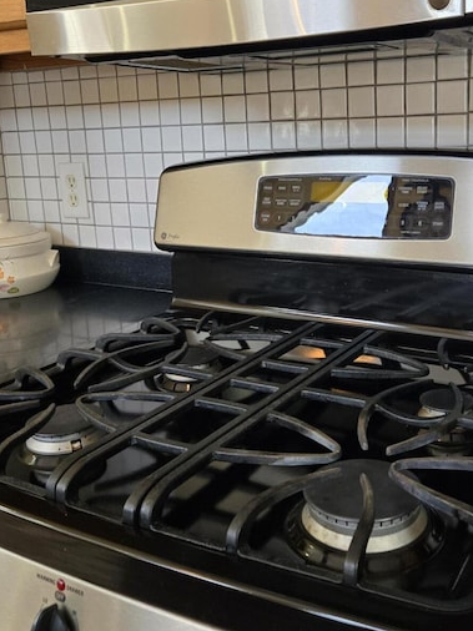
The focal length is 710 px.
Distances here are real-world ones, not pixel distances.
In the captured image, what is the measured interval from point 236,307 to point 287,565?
2.10 feet

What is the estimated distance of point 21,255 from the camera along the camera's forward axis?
1.45 meters

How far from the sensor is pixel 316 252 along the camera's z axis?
1035mm

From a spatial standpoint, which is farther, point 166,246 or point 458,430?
point 166,246

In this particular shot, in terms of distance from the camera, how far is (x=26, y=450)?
0.79 meters

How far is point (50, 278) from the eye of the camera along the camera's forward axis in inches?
59.1

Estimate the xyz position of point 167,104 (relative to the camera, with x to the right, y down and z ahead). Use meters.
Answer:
(-0.13, -0.39, 1.29)

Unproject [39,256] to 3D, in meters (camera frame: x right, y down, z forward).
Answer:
(-0.40, -0.12, 1.48)

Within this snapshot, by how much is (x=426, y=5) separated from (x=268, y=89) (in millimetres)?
543

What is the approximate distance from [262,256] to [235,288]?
8cm

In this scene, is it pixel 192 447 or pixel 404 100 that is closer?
pixel 192 447

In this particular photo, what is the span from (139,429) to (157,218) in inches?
22.5

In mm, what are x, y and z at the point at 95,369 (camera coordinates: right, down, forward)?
(-181, 68, 952)

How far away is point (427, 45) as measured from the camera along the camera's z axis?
3.04 feet

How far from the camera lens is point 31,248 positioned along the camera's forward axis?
146 centimetres

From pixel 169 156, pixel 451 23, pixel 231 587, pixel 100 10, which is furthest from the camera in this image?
pixel 169 156

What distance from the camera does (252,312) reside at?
1.13 m

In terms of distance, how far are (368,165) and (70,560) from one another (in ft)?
2.10

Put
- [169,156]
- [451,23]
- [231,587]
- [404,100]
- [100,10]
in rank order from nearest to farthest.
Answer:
[231,587] < [451,23] < [100,10] < [404,100] < [169,156]

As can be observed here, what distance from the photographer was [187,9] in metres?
0.79

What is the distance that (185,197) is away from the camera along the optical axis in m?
1.18

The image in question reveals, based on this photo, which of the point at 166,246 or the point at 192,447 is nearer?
the point at 192,447

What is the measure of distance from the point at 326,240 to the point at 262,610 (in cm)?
61
